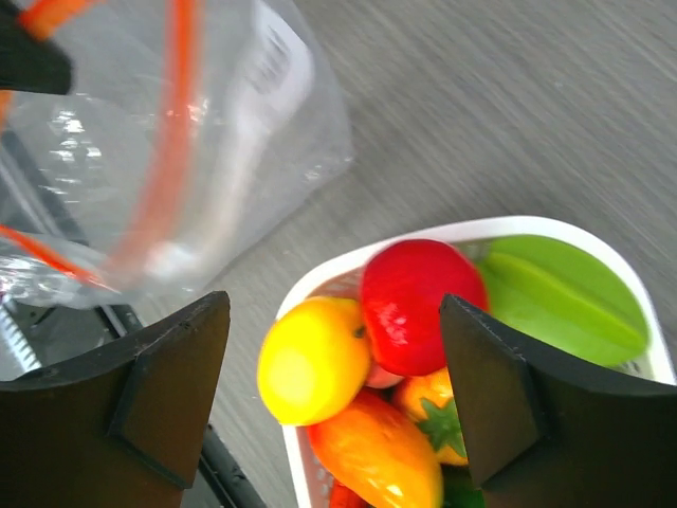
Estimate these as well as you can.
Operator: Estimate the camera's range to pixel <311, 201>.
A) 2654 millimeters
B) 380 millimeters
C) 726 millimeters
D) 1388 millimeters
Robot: B
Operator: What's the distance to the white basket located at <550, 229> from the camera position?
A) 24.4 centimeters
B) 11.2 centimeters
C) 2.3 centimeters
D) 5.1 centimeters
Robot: A
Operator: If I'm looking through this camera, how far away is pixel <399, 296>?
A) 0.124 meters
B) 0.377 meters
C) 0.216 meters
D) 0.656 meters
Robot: C
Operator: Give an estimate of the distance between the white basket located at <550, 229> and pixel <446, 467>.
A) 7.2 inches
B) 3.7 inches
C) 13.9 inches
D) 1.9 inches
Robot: A
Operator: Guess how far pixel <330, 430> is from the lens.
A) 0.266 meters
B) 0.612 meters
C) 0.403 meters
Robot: A
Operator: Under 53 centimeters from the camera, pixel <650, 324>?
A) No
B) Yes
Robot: B
